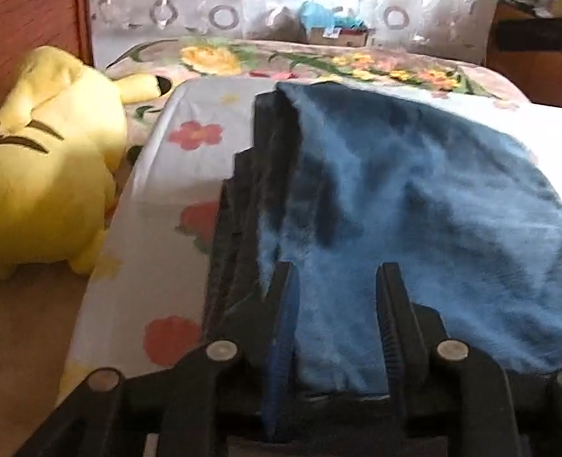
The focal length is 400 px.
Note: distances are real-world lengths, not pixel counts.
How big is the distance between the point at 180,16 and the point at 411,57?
3.992 feet

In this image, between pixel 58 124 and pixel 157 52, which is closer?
pixel 58 124

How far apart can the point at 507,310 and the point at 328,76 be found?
113.2 cm

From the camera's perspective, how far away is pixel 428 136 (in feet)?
0.908

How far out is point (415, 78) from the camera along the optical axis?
1.248 meters

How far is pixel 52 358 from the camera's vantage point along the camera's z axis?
1.412 ft

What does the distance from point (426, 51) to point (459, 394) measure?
7.611ft

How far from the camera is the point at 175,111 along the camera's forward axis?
403 mm

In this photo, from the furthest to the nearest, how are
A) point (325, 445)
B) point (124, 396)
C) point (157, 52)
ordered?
1. point (157, 52)
2. point (325, 445)
3. point (124, 396)

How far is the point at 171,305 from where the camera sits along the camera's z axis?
233 mm

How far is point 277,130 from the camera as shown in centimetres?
25.0

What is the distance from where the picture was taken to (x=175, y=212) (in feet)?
0.961

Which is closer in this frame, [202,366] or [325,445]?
[202,366]

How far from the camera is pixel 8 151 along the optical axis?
40.5 centimetres

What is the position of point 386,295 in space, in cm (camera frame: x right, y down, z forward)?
(2.8, 1.8, 10.3)

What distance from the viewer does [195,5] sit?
1.790 m

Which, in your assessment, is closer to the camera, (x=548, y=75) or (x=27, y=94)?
(x=27, y=94)

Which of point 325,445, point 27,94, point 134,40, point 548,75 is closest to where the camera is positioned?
point 325,445

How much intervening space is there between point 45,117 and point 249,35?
5.552 ft

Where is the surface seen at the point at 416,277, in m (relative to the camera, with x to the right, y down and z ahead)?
(0.076, 0.029, 0.215)

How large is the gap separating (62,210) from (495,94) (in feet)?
4.565

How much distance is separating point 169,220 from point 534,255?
0.256m

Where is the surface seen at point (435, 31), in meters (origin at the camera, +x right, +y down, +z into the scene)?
(0.852, -1.098, 1.908)
